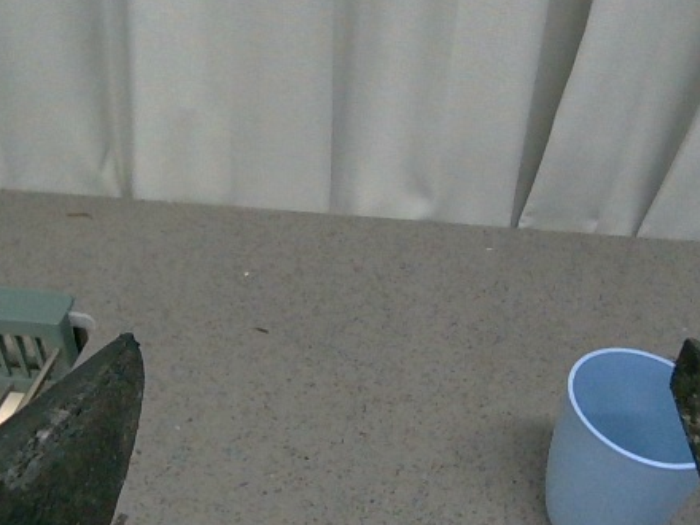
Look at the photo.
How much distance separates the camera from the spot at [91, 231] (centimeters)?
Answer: 60.1
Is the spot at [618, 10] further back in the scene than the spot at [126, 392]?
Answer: yes
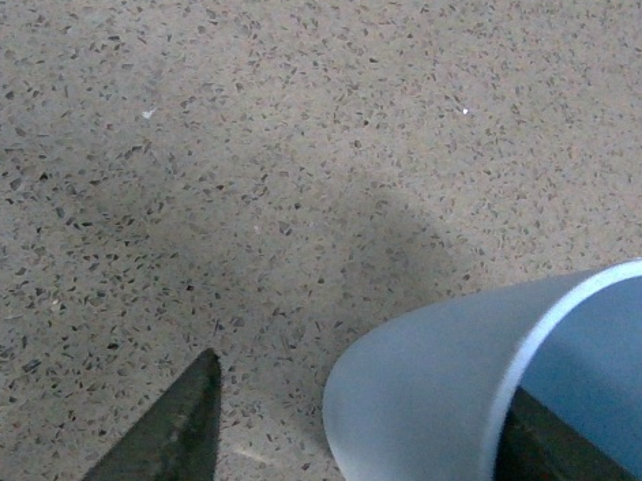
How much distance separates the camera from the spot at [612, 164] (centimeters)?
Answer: 25.7
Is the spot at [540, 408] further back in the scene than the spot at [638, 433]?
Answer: no
